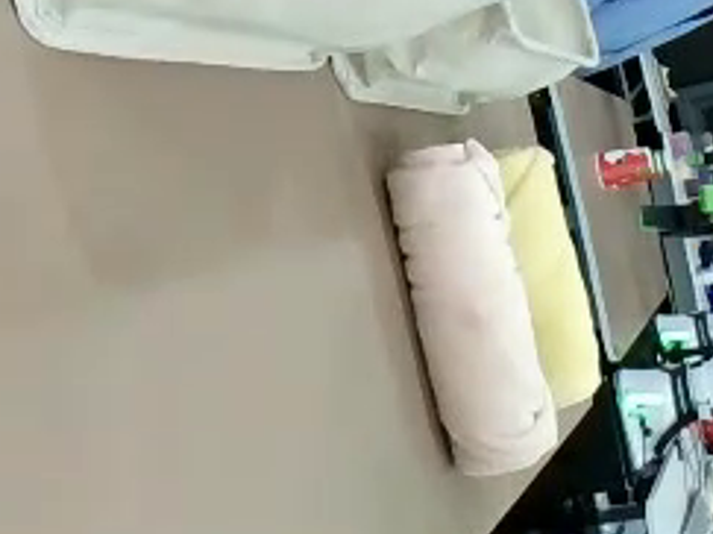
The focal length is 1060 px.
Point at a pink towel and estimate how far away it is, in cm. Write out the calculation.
Position in the image: (497, 412)
Edge pixels: (434, 149), (510, 472)
Apparent size = sqrt((510 - 434)**2 + (472 - 149)**2) = 332 px
True size ~ 21.2 cm
Depth = focal length * true size / apparent size = 1060 * 21.2 / 332 = 67.7 cm
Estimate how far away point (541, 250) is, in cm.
82.9
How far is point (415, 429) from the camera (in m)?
0.66
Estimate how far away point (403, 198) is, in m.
0.67
